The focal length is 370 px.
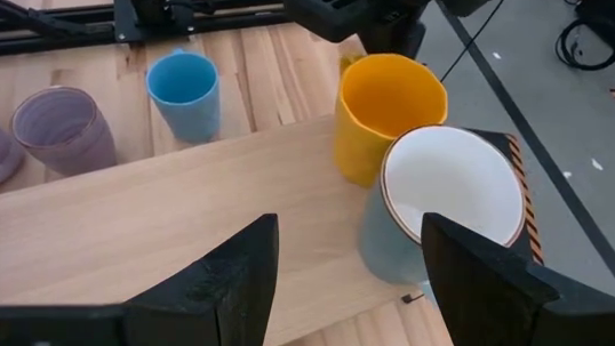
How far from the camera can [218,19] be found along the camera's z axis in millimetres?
643

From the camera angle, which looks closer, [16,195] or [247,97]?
[16,195]

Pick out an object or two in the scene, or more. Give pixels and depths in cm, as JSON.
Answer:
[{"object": "grey mug", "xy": [448, 200], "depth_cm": 22.8}]

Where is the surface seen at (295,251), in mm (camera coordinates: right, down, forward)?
(-10, 69, 327)

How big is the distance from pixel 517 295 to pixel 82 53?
0.702 meters

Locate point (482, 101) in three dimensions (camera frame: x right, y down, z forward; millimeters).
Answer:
(868, -356, 1790)

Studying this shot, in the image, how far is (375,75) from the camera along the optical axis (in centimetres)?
31.7

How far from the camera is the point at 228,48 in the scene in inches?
24.83

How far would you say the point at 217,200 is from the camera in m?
0.344

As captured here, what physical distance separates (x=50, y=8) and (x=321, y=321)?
0.691 metres

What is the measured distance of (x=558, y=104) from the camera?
1.814m

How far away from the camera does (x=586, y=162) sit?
5.399 ft

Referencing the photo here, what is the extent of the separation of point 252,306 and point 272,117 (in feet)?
1.658

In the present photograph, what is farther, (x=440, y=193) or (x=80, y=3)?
(x=80, y=3)

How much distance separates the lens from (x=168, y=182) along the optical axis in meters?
0.349

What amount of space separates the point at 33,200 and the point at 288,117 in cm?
33.9

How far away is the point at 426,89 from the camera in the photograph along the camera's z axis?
31.1cm

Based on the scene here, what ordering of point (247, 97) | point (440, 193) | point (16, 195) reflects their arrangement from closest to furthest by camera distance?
point (440, 193), point (16, 195), point (247, 97)
